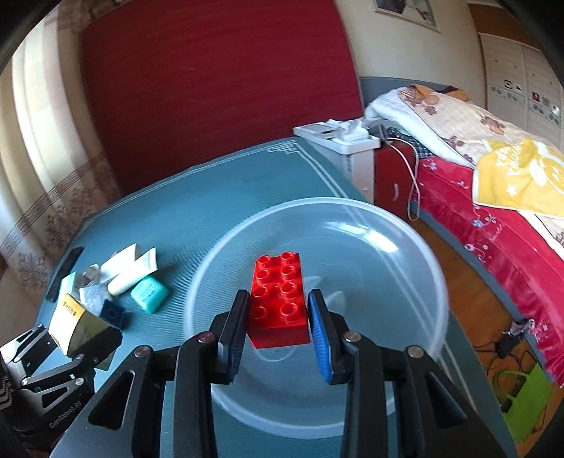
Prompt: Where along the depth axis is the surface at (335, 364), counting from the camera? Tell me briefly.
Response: Close to 0.066m.

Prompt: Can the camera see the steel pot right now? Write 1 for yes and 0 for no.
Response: 0

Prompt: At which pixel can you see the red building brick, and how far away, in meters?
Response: (279, 299), 0.118m

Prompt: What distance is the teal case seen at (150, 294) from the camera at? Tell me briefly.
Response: Somewhere near 0.221m.

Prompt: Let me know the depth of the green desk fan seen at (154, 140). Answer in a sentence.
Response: I can't find the green desk fan in this picture.

